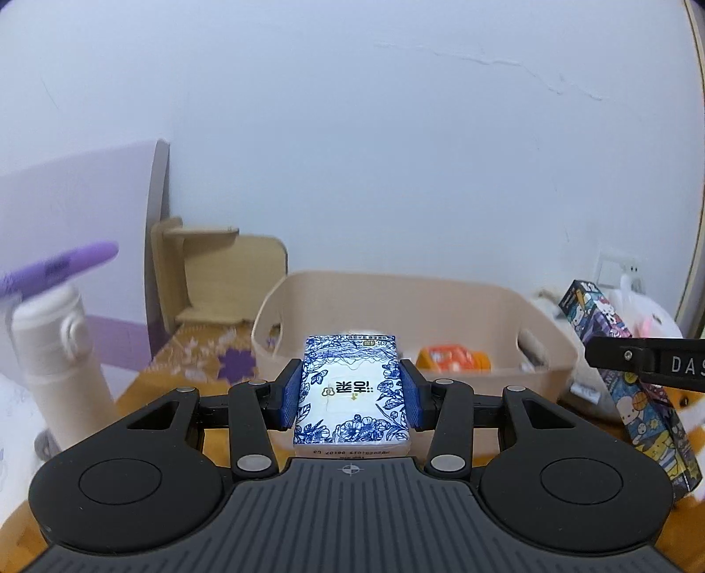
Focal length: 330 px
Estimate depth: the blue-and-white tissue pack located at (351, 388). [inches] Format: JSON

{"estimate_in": 4.9}

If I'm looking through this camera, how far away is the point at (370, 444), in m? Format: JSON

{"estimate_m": 0.103}

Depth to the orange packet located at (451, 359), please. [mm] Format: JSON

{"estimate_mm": 336}

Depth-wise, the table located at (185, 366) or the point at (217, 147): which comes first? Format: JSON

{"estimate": "table located at (185, 366)"}

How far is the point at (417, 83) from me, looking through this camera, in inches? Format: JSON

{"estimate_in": 16.5}

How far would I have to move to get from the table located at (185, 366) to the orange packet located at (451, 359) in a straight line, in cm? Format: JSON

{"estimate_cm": 33.3}

